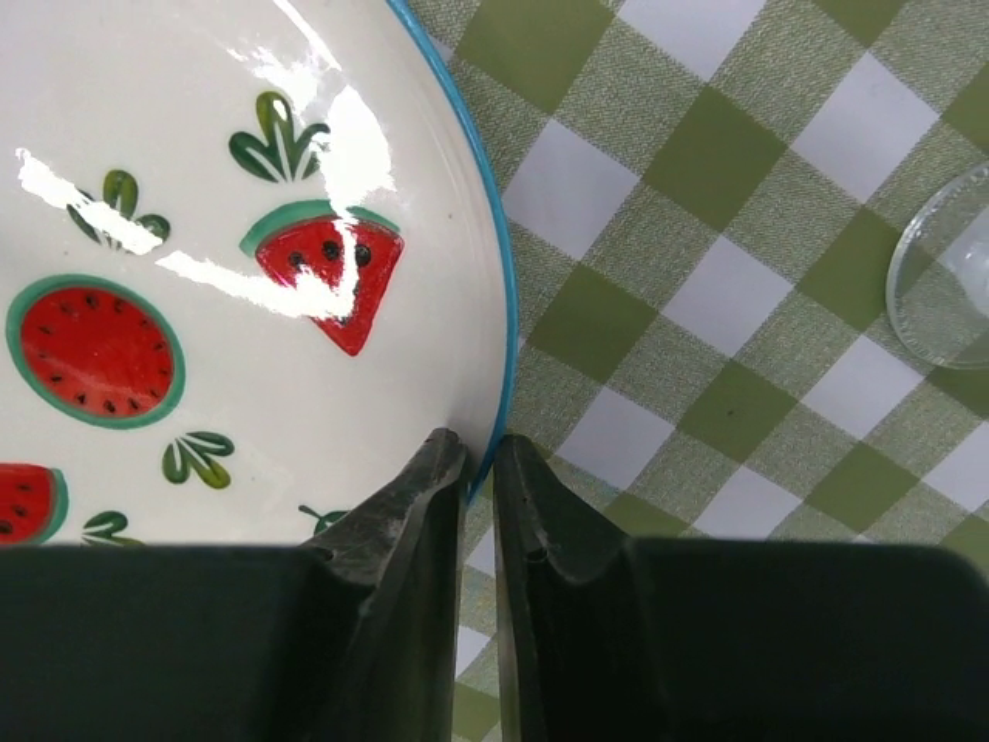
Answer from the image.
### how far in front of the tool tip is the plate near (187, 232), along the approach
2.5 cm

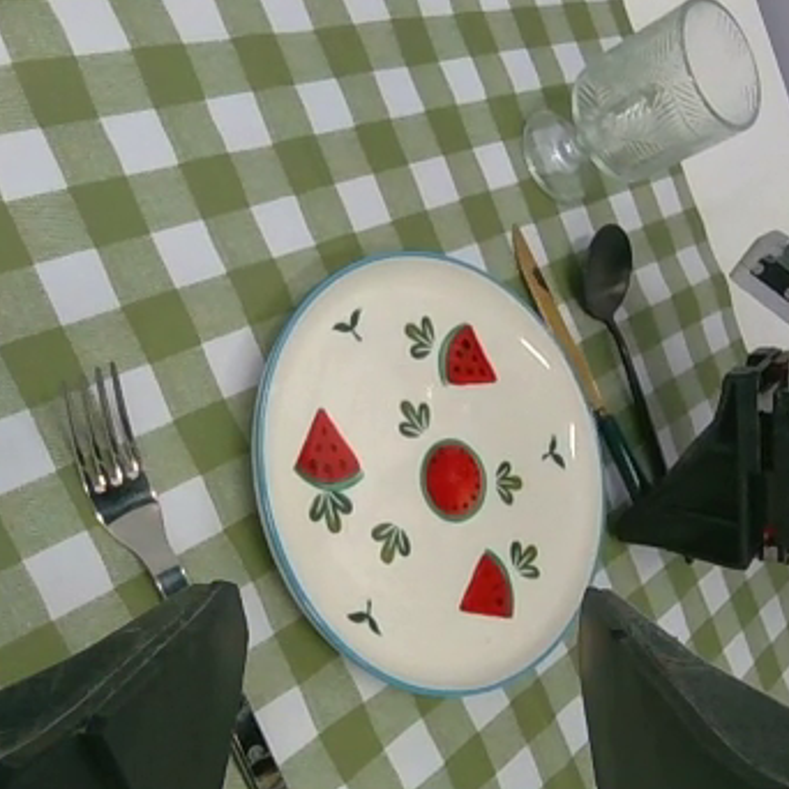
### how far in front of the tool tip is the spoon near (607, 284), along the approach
34.6 cm

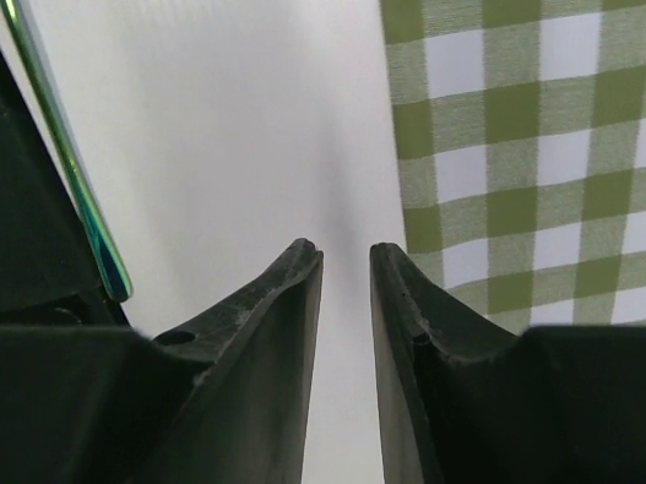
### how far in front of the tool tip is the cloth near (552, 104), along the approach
7.8 cm

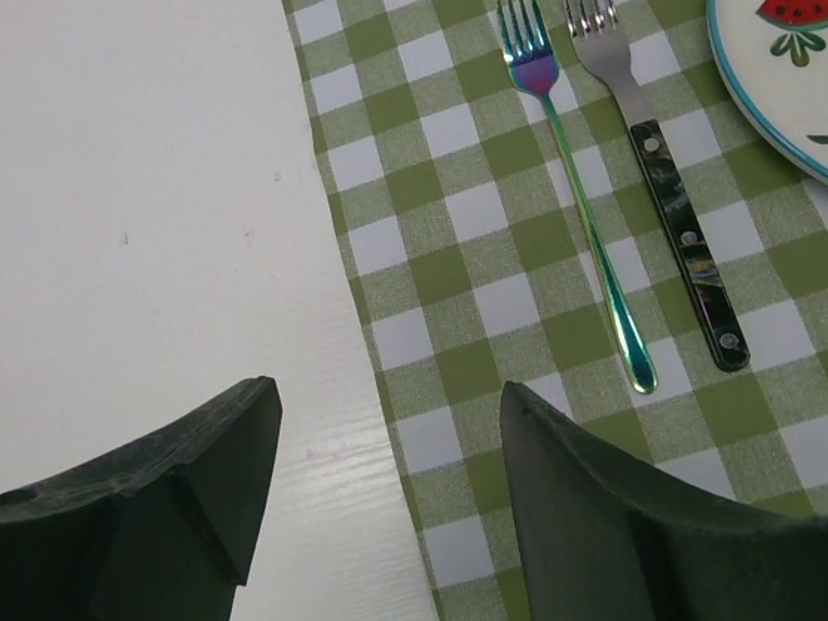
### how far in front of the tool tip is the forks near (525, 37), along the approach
21.7 cm

